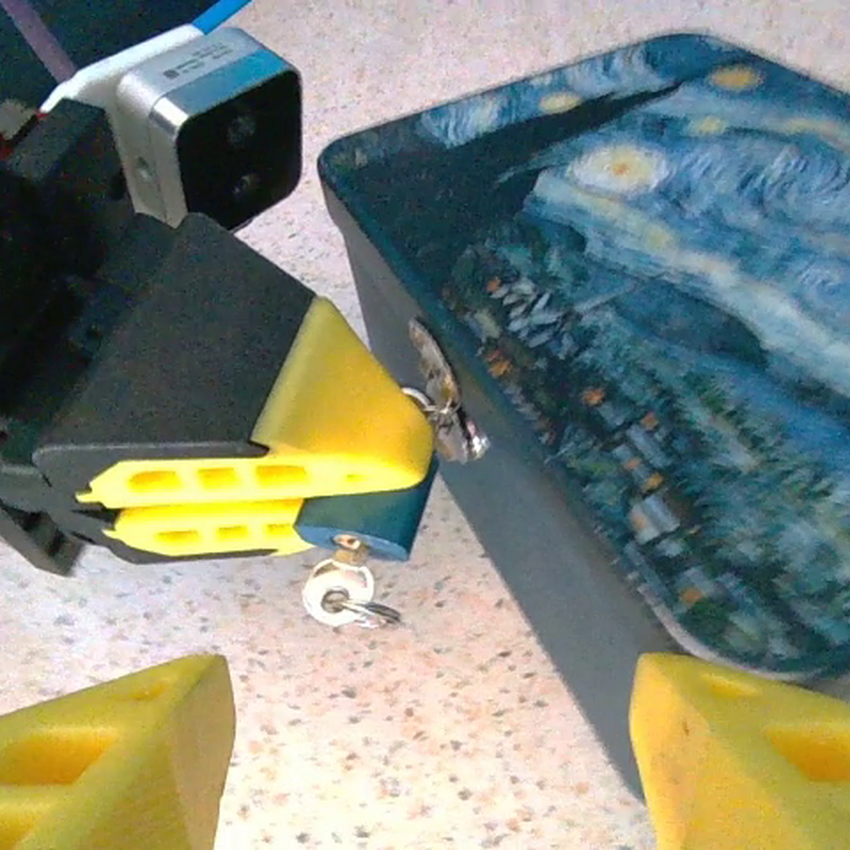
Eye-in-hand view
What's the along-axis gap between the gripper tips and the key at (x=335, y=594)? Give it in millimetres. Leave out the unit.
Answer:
45
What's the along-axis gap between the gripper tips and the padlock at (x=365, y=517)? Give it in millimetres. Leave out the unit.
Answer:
49
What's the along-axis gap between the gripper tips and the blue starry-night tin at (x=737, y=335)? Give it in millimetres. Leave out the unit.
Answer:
63
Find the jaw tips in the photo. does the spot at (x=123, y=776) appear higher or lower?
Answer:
lower
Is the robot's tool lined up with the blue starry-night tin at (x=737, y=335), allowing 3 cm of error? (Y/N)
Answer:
N
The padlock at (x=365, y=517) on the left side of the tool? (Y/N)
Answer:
Y
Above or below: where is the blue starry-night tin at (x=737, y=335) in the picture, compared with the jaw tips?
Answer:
above
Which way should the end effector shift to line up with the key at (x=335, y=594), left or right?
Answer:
left
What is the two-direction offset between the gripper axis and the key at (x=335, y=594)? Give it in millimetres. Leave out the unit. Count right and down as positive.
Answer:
-19, 21
